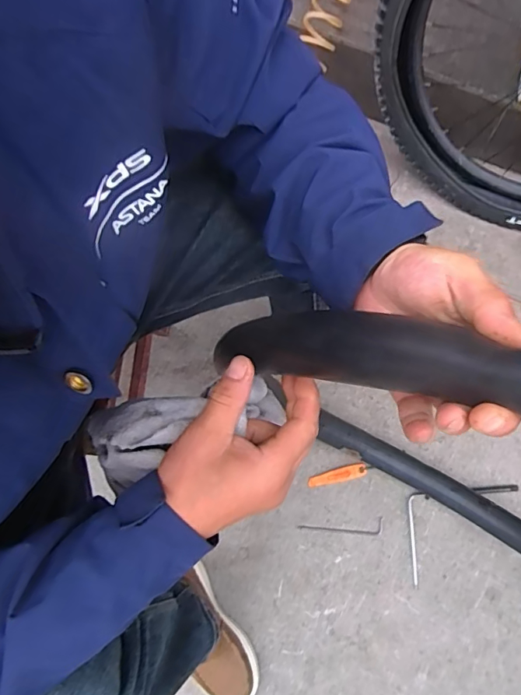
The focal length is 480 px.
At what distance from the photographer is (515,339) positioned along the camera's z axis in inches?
9.42

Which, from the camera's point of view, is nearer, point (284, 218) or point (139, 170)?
point (139, 170)

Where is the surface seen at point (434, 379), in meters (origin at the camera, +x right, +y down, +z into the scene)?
(0.097, 0.018, 0.260)

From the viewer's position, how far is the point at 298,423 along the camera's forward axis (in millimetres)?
353

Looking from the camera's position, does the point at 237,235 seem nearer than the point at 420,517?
Yes

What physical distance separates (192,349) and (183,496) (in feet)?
2.078

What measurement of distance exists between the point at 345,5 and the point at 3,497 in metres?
0.984

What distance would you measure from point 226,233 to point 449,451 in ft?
2.108

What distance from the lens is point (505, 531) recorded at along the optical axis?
0.747 meters

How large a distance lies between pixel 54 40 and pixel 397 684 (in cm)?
95.8

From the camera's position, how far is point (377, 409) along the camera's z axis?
91.3cm

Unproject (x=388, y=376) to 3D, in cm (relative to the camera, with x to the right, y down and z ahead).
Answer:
(7.7, 1.8, 28.2)

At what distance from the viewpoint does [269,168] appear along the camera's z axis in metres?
0.368

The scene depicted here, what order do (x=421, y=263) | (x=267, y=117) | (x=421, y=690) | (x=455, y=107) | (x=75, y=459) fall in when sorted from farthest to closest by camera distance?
(x=455, y=107), (x=421, y=690), (x=75, y=459), (x=267, y=117), (x=421, y=263)

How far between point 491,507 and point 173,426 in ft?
2.113

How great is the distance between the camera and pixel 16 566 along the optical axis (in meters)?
0.328

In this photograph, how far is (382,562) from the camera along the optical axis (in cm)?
83.8

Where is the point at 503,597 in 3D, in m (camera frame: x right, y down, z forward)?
(0.443, 0.455, 0.813)

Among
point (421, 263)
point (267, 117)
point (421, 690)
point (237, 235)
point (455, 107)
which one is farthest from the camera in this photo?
point (455, 107)

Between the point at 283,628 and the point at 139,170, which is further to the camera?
the point at 283,628

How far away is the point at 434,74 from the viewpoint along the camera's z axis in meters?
0.892

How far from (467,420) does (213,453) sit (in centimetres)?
17.5

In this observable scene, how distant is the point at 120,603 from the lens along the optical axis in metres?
0.315
